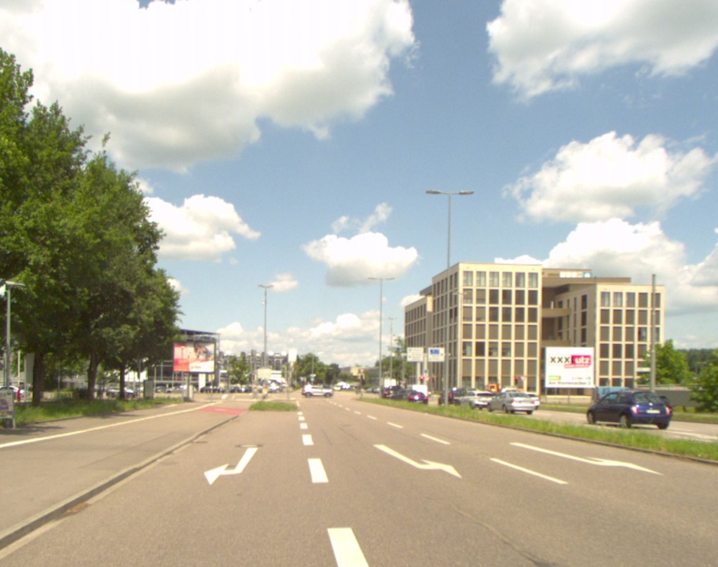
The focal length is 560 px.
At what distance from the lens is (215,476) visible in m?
9.87

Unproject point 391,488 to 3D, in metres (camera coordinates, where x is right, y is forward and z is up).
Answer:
(0.49, 8.38, -3.19)

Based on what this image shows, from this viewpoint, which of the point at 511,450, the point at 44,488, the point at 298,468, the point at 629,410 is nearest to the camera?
the point at 44,488

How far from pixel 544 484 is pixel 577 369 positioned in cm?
5636

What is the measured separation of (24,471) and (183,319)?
42167mm

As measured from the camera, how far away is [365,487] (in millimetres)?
8607

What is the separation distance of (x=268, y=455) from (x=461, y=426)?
10.1 m

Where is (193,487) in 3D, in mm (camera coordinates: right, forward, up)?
(-2823, 8741, -3403)

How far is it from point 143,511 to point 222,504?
3.60ft

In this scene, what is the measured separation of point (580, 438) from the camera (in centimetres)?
1524

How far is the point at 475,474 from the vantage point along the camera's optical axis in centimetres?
989

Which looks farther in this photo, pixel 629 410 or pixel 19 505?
pixel 629 410

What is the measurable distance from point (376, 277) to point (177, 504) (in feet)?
161

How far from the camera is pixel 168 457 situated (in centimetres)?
1232

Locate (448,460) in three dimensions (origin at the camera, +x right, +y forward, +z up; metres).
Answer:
(1.90, 11.99, -3.84)

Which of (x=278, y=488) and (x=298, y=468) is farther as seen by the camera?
(x=298, y=468)

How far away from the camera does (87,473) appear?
9.29 m

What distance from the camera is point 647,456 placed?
1219cm

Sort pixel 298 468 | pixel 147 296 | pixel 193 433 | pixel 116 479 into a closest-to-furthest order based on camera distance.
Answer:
1. pixel 116 479
2. pixel 298 468
3. pixel 193 433
4. pixel 147 296

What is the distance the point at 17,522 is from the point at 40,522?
248 millimetres

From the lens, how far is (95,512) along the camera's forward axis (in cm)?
686

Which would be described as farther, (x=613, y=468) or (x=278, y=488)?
(x=613, y=468)

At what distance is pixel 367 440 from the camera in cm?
1597
